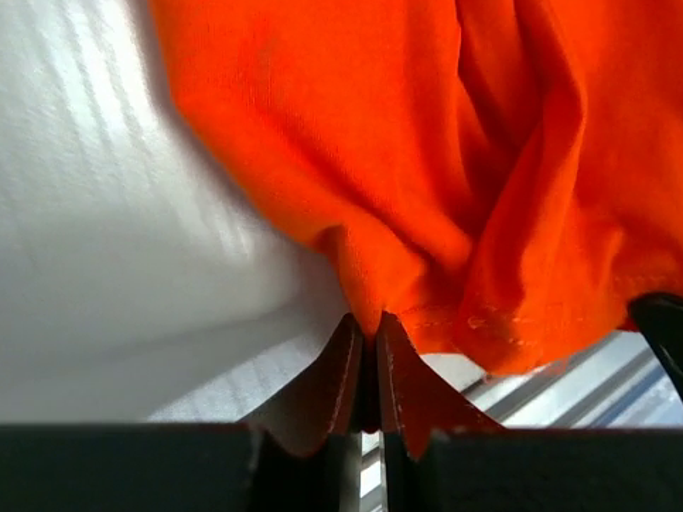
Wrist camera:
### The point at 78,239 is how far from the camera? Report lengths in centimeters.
about 11.5 cm

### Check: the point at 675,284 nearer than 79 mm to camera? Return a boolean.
false

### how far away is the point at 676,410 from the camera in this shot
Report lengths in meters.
about 0.300 m

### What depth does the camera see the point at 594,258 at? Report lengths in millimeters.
about 184 mm

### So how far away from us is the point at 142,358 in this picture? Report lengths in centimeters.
about 12.7 cm

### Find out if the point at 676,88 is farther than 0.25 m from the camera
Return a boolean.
false

